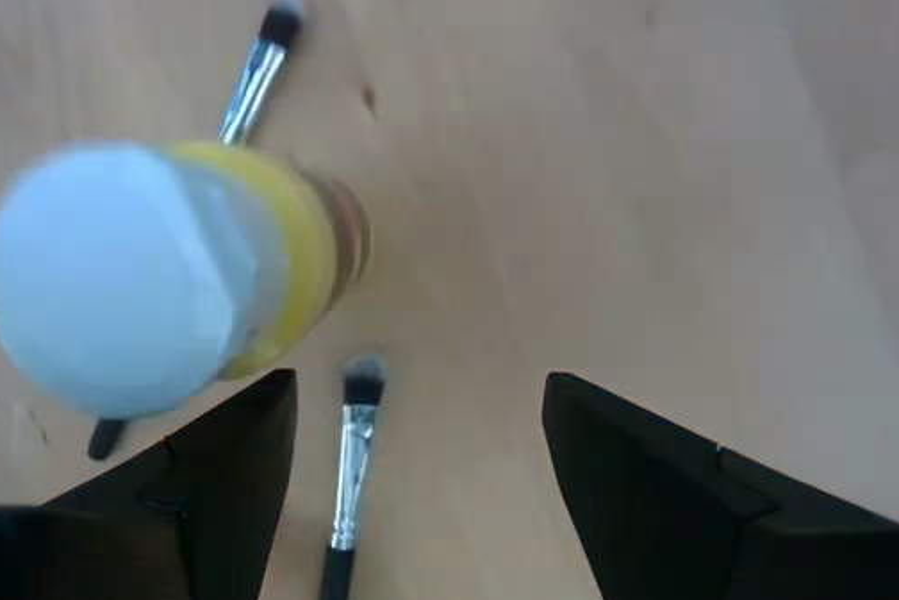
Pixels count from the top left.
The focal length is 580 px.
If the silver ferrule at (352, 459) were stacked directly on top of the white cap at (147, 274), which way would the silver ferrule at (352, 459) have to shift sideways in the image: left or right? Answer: Left
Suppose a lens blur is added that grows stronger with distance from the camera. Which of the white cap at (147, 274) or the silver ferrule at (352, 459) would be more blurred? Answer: The silver ferrule
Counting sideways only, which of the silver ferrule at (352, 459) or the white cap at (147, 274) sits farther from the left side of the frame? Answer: The silver ferrule
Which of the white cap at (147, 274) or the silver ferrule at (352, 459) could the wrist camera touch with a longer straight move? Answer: The silver ferrule
